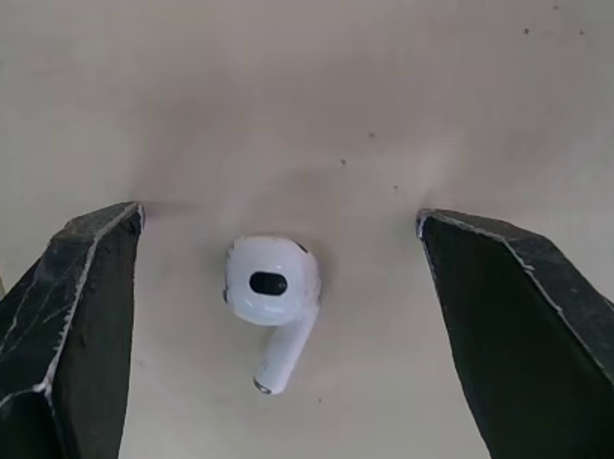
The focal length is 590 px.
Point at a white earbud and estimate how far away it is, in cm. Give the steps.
Pixel: (270, 302)
Endpoints: (236, 315), (317, 315)
Size in the image = 317 - 236 = 81 px
True size ≈ 1.5 cm
Distance = focal length · true size / size in the image = 590 · 1.5 / 81 = 10.9 cm
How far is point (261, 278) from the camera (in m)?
0.103
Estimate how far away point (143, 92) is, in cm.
10.0
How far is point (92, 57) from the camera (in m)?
0.098
